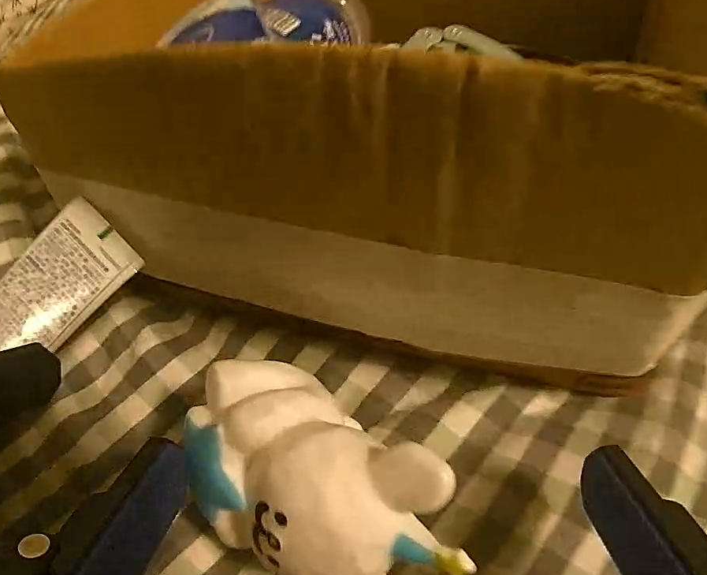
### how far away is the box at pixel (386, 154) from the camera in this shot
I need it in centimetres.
8.8 centimetres.

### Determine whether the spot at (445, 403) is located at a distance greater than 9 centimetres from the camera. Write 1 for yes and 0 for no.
1

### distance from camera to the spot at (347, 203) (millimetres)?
102 millimetres.

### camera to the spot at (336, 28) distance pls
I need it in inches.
8.4 inches.

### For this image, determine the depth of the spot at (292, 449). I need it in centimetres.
10.1 centimetres.

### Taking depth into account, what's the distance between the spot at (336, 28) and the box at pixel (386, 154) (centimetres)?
16.0 centimetres.

